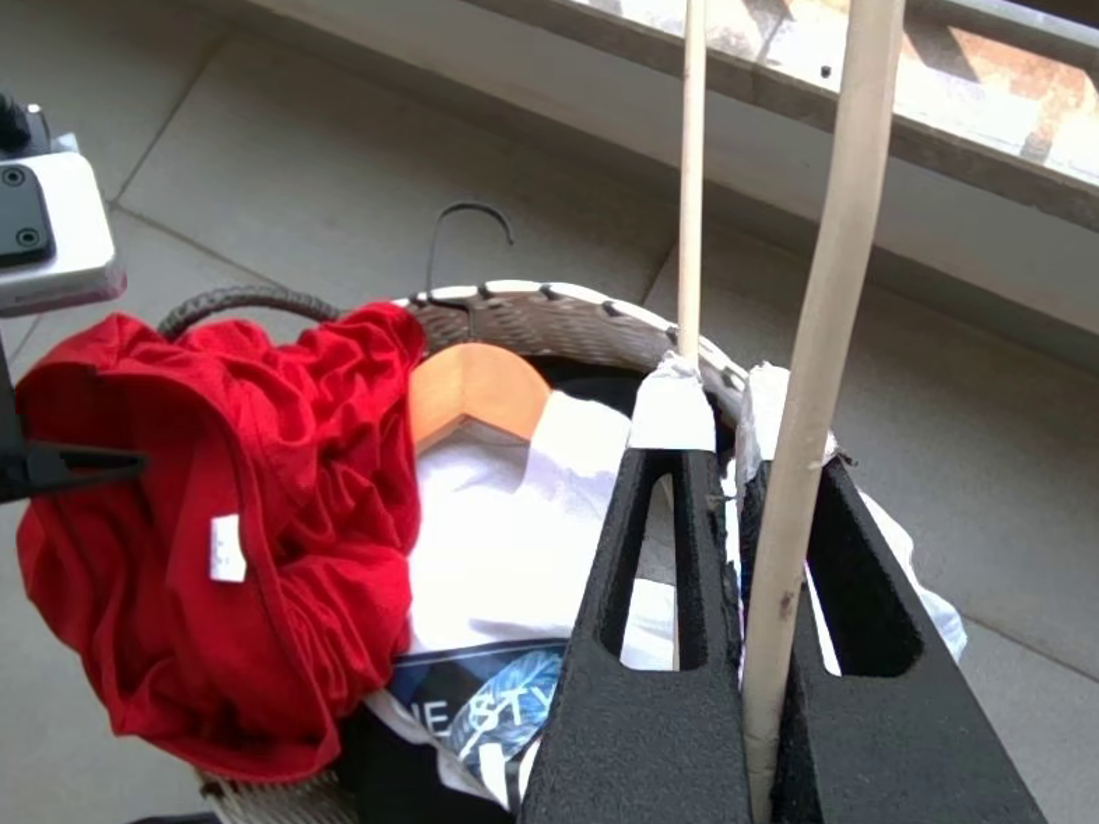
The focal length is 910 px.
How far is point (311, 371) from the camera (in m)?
0.478
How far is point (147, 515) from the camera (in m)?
0.411
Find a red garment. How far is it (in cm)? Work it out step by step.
Pixel: (228, 665)
Edge pixels: (220, 322), (220, 774)
Size in the image = 774 - 322 = 452 px
Physical size ≈ 21.2 cm
Depth = focal length × physical size / size in the image = 910 × 21.2 / 452 = 42.7 cm
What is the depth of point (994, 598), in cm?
73.1
